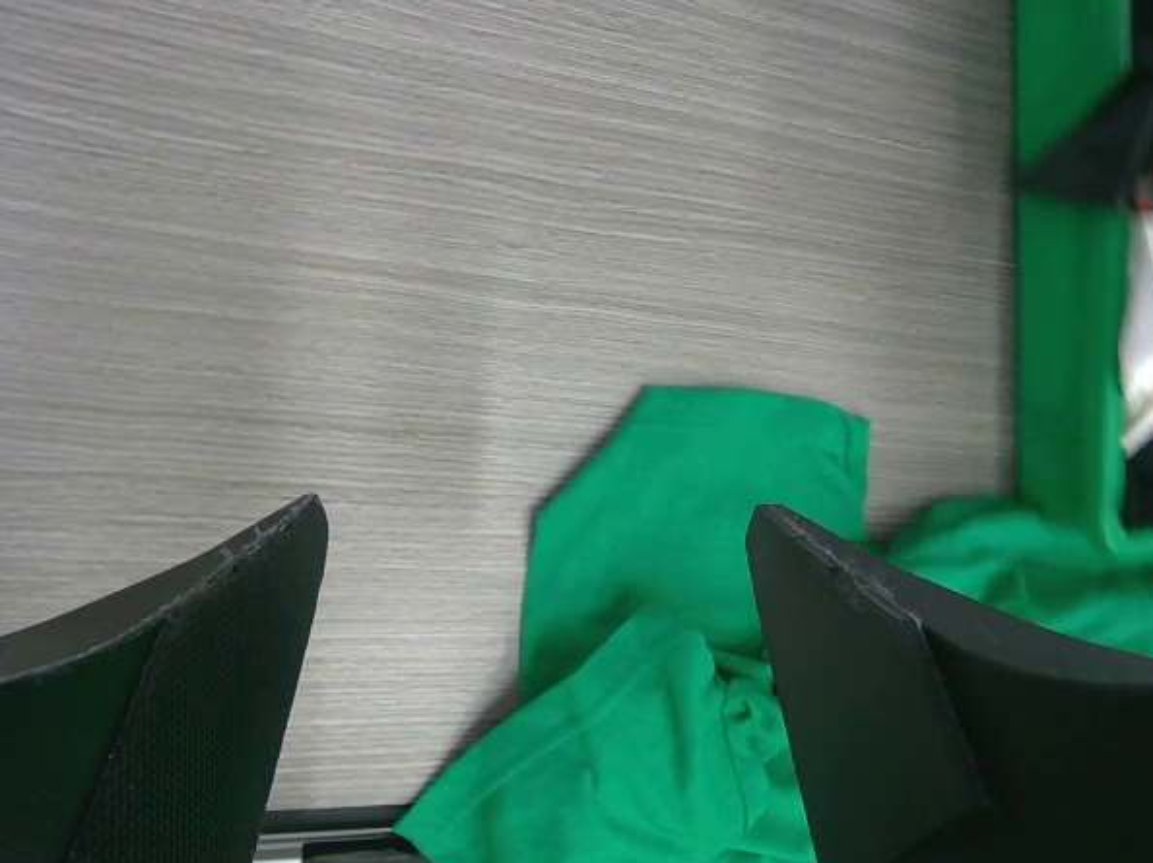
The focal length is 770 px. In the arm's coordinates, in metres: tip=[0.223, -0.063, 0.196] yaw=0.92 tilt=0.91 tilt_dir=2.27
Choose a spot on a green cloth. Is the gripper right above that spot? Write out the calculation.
Green cloth: pixel (643, 765)
Where the gripper would land: (427, 465)
Offset right in the image ≈ 0.085 m
Offset up in the image ≈ -0.125 m
Image right, in the arm's axes = (cos(yaw), sin(yaw)) = (cos(0.92), sin(0.92)) = (0.606, 0.796)
Image up, in the arm's axes = (-sin(yaw), cos(yaw)) = (-0.796, 0.606)
Move = offset right × image right + offset up × image up = 0.085 × (0.606, 0.796) + (-0.125) × (-0.796, 0.606) = (0.151, -0.008) m
New position = tip + move = (0.223, -0.063) + (0.151, -0.008) = (0.374, -0.071) m
Length of the move = √(0.151² + (-0.008)²) = 0.151 m
Lined up (within 0.02 m)? 0.151 ≥ 0.02, so no
